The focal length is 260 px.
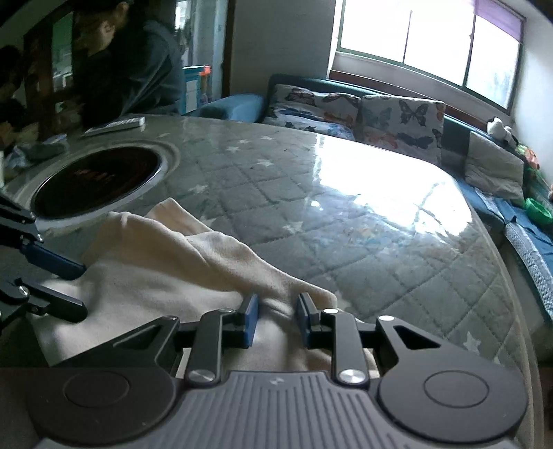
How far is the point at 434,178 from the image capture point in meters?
0.422

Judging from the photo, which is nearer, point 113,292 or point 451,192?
point 113,292

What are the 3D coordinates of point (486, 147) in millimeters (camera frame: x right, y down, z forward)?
(1570, -697, 1343)

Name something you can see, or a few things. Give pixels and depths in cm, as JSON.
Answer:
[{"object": "garment", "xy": [166, 262], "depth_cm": 16.2}, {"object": "person", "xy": [131, 69], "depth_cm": 53.9}]

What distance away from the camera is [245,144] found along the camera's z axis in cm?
42.9

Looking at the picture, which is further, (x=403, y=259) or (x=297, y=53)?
(x=297, y=53)

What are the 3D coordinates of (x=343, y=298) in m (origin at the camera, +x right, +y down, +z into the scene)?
(0.052, 0.045, 0.191)

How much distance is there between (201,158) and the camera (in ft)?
1.224

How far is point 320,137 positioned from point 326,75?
5.083 feet

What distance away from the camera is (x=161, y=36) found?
0.549 meters

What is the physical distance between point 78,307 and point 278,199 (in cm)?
23.1

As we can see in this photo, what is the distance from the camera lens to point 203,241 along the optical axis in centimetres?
17.4

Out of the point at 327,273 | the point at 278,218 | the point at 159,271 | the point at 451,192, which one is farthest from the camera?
the point at 451,192

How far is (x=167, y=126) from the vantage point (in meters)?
0.510

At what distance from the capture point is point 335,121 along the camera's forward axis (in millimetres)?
1559

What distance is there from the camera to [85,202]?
0.267m

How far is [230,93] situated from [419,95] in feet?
5.396

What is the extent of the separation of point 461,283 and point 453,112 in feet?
7.570
